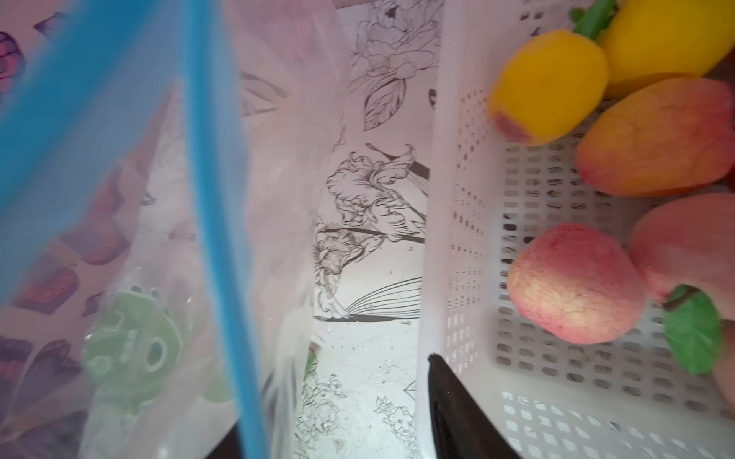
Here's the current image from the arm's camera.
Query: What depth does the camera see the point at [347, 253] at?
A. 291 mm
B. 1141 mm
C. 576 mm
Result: A.
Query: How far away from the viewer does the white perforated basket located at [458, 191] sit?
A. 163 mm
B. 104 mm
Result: A.
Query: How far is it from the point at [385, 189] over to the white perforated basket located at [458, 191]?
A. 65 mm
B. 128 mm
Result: B.
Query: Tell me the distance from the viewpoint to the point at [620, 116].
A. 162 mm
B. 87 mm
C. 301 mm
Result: A.
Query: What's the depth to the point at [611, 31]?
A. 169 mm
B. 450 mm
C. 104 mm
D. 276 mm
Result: A.
